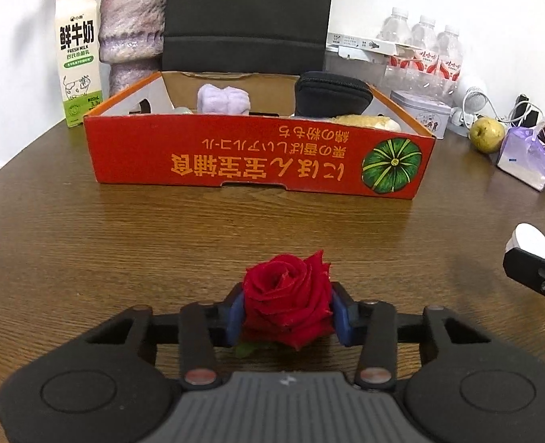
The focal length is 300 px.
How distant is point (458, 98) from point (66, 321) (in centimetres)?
70.1

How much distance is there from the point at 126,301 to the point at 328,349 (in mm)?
123

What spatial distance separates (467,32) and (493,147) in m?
0.28

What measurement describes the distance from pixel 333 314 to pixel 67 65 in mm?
505

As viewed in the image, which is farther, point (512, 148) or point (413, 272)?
point (512, 148)

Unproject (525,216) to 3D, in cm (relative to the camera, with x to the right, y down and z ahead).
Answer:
(32.5, -0.4, 28.4)

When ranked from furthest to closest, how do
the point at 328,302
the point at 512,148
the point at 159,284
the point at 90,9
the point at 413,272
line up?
the point at 512,148 > the point at 90,9 > the point at 413,272 > the point at 159,284 > the point at 328,302

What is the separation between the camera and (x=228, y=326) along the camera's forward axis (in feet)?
0.32

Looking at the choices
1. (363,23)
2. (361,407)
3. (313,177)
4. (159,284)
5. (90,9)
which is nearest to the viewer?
(361,407)

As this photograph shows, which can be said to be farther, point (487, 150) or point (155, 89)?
point (487, 150)

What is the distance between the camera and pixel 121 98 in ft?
0.94

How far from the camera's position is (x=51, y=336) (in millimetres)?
134

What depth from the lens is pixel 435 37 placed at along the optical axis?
458 millimetres

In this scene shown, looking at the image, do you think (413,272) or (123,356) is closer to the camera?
(123,356)

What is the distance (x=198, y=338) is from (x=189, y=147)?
198 millimetres

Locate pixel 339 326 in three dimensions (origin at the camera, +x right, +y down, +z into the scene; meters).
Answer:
(0.026, 0.041, 0.110)

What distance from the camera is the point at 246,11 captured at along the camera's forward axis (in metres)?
0.37

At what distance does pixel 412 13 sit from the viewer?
44.5cm

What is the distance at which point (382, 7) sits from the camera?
1.458ft

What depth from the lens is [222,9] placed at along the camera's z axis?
0.36 metres

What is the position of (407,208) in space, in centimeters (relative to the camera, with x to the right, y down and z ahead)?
(13.1, -1.2, 27.1)

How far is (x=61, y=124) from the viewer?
1.382ft

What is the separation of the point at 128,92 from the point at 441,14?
60.4 centimetres
